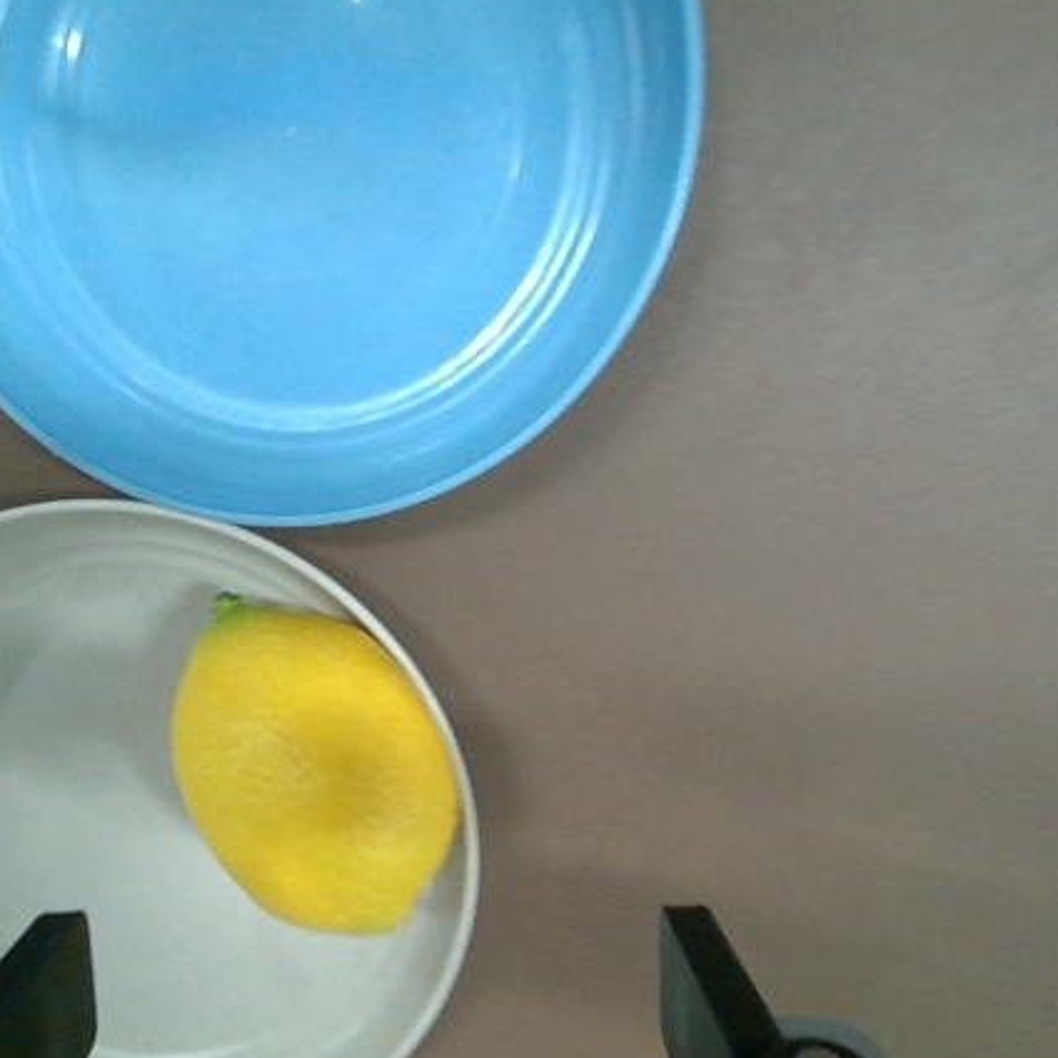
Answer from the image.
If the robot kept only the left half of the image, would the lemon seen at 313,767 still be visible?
yes
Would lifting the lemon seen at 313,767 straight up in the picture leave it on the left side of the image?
yes
